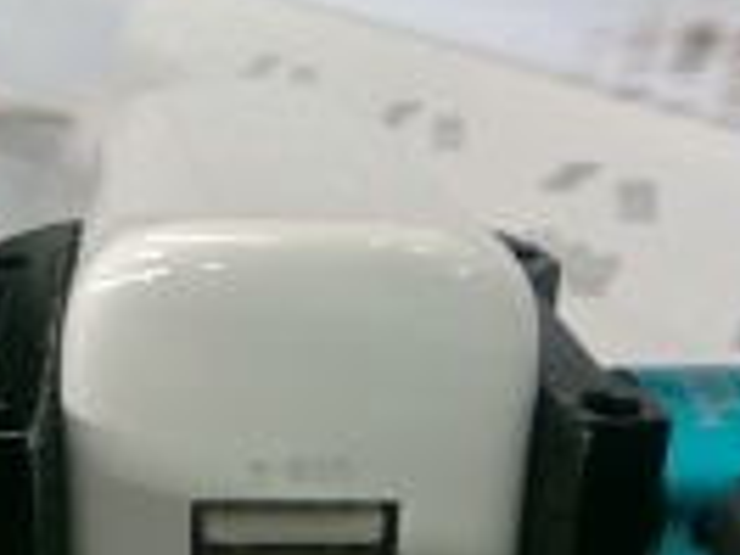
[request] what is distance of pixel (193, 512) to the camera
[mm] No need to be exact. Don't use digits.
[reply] eighty millimetres
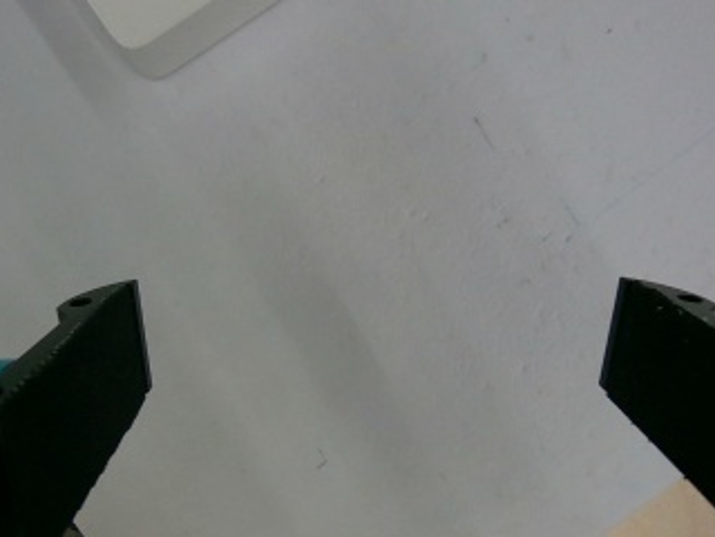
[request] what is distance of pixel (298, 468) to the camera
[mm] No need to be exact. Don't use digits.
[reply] two hundred four millimetres
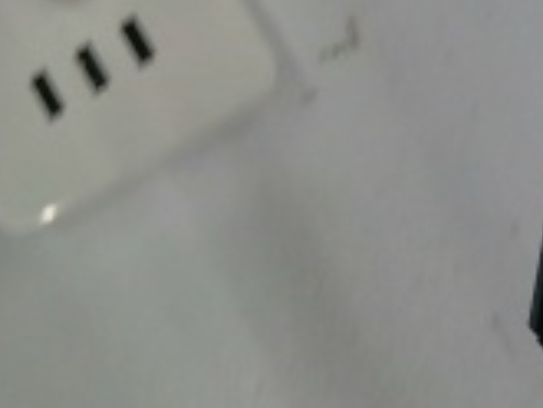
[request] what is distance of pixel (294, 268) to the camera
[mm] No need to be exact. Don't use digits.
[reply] two hundred fifteen millimetres
